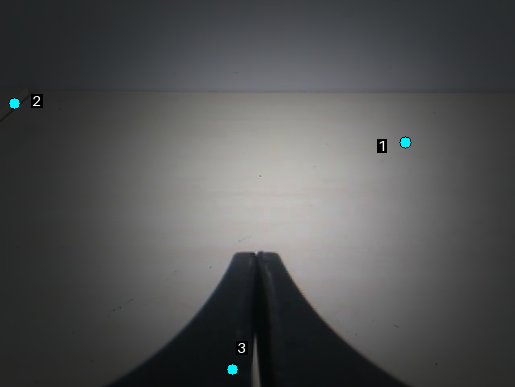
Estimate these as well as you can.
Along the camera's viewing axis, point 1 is 21 in out.
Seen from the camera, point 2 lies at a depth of 25 in.
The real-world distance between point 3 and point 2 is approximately 28 in.
